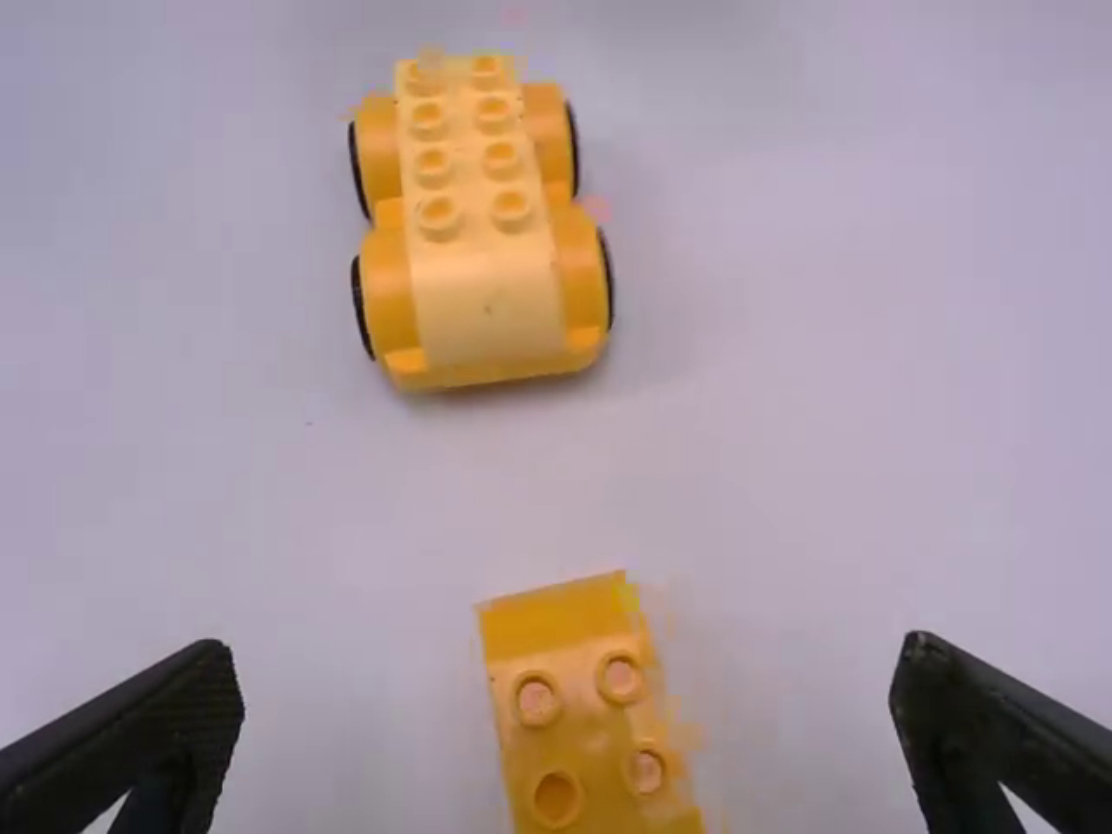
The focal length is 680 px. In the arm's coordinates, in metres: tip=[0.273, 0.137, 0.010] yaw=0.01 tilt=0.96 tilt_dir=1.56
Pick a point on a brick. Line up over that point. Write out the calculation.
Brick: pixel (588, 702)
Where the gripper would land: (560, 697)
Gap right in the picture ≈ 0.005 m
Gap up in the picture ≈ -0.001 m
Picture right, in the arm's axes = (cos(yaw), sin(yaw)) = (cos(0.01), sin(0.01)) = (1.000, 0.010)
Picture up, in the arm's axes = (-sin(yaw), cos(yaw)) = (-0.010, 1.000)
Move = gap right × picture right + gap up × picture up = 0.005 × (1.000, 0.010) + (-0.001) × (-0.010, 1.000) = (0.005, -0.001) m
Target = tip + move = (0.273, 0.137) + (0.005, -0.001) = (0.278, 0.136) m
Distance to move = √(0.005² + (-0.001)²) = 0.005 m
Lined up to begin with (within 0.02 m)? 0.005 < 0.02, so yes
